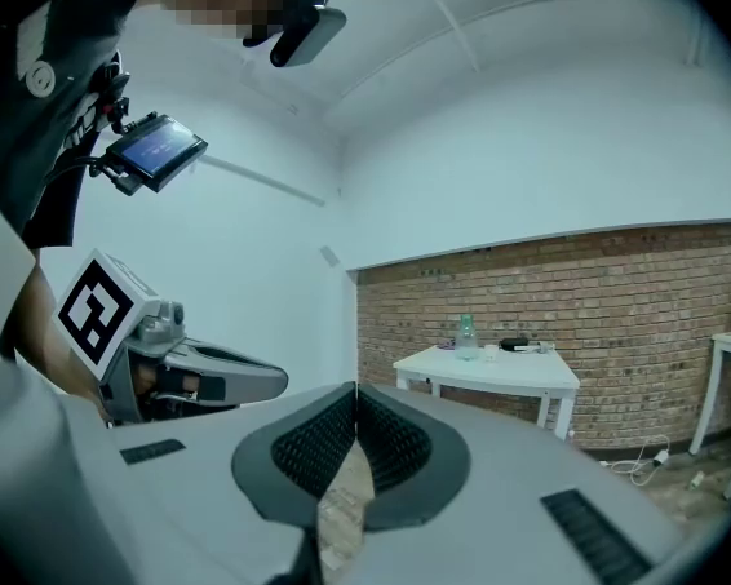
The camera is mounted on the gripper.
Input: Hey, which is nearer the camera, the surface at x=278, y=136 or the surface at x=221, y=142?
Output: The surface at x=221, y=142
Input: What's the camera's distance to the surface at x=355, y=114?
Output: 5.5ft
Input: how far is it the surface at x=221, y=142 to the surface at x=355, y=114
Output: 4.8ft
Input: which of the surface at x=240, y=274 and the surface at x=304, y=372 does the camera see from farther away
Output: The surface at x=304, y=372
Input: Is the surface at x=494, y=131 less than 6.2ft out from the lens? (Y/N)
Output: Y
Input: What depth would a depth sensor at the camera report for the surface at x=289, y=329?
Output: 5.1ft
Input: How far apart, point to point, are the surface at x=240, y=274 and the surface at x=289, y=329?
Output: 2.0ft
